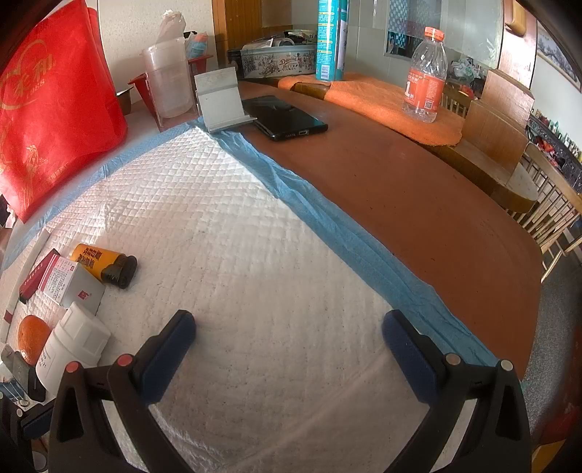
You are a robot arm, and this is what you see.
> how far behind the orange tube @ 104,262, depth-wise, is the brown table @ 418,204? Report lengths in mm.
45 mm.
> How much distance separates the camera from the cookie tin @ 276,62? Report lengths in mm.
399 mm.
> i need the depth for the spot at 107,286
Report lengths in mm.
117 mm.
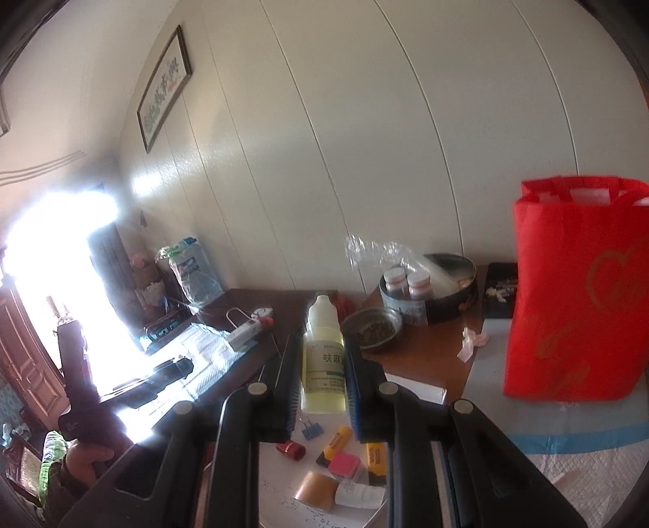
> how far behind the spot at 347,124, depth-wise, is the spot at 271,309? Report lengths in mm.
339 mm.
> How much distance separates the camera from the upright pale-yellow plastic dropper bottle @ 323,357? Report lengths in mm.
104 mm.
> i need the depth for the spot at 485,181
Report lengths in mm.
524 mm.
